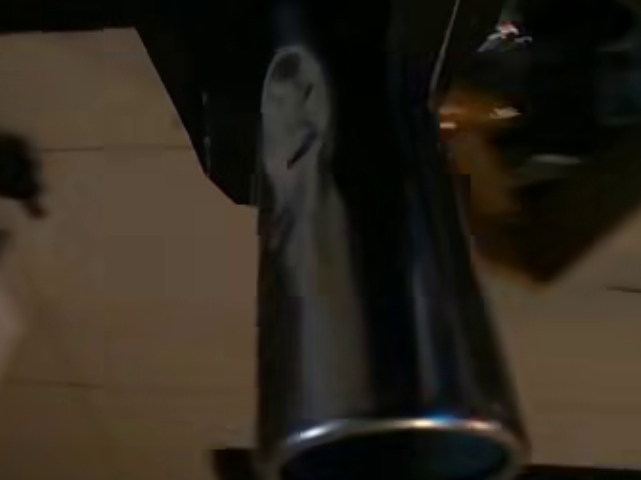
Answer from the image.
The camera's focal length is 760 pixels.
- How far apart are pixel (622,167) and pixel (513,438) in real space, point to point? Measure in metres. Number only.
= 0.822
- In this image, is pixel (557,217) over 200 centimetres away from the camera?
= No.
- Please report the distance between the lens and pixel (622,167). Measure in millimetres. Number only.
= 827
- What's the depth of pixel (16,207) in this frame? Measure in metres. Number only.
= 1.014
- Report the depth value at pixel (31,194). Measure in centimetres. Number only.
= 99.9
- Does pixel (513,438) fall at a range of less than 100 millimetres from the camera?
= Yes.
